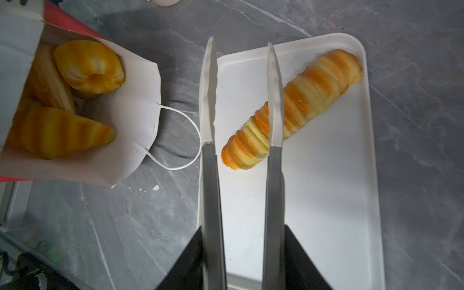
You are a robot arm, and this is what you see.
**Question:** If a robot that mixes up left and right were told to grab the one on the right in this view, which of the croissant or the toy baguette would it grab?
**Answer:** the croissant

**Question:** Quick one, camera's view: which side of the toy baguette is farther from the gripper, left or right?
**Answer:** right

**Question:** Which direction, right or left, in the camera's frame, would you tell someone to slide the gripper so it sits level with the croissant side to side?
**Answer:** left

